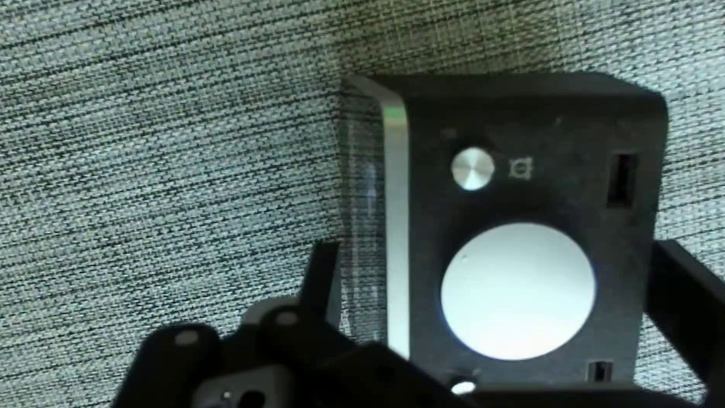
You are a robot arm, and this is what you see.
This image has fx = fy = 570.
Report the point-to-point distance between the clock at column 531, row 207 and point column 253, row 114.
A. 0.189 m
B. 0.338 m
C. 0.105 m
D. 0.059 m

C

Give the depth of point column 350, row 301 relative to the camera.
A. 1.030 m
B. 0.472 m
C. 0.216 m
D. 2.249 m

C

In three-dimensional space, how far apart are point column 130, row 36 and point column 350, row 301?
A. 0.060 m
B. 0.121 m
C. 0.029 m

B

